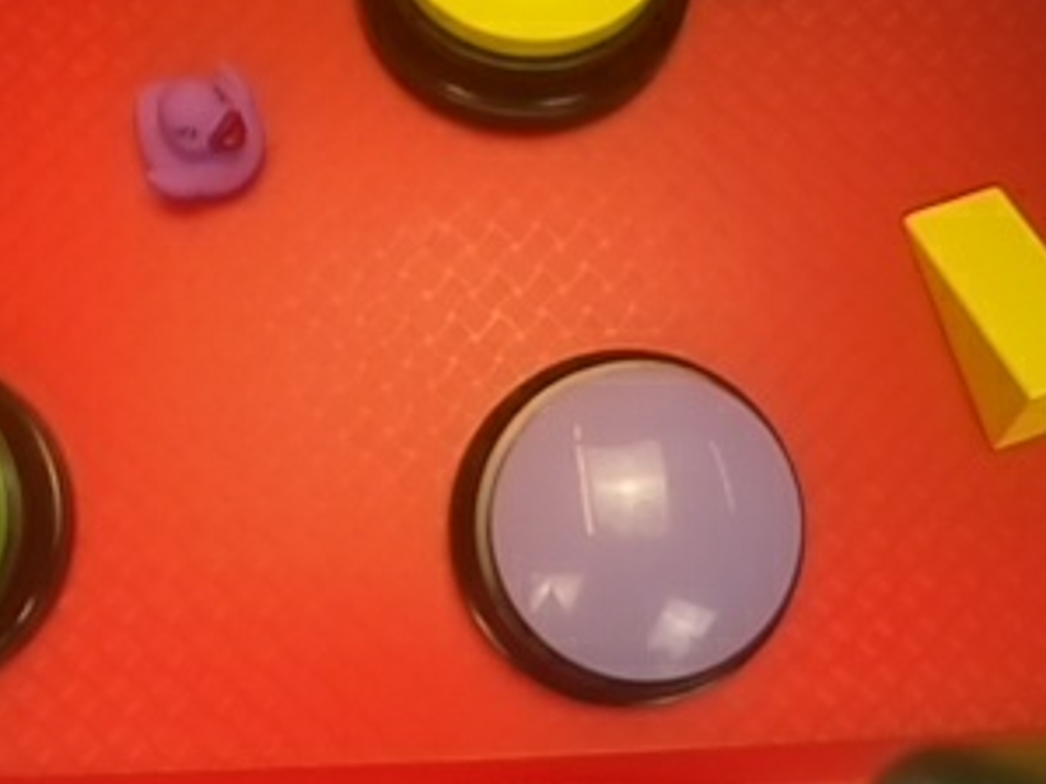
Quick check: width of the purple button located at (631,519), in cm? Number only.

7.9

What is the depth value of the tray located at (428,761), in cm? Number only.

29.4

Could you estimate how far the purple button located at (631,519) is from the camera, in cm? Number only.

27.2

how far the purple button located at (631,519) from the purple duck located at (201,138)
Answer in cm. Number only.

14.6

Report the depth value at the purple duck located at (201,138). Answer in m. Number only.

0.294

